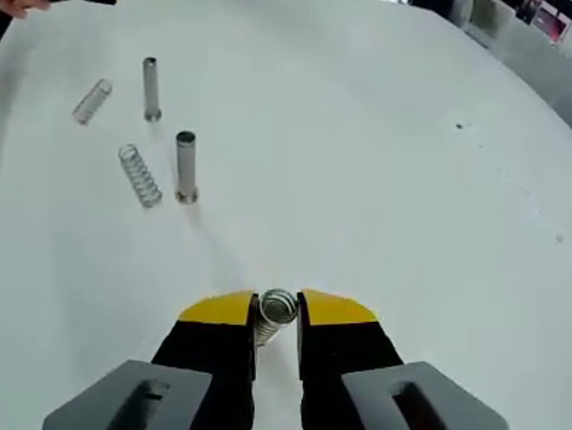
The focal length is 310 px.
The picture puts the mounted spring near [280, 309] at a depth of 12 cm.
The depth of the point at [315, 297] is 11 cm.
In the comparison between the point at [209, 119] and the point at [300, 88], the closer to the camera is the point at [209, 119].
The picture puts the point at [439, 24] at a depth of 73 cm.
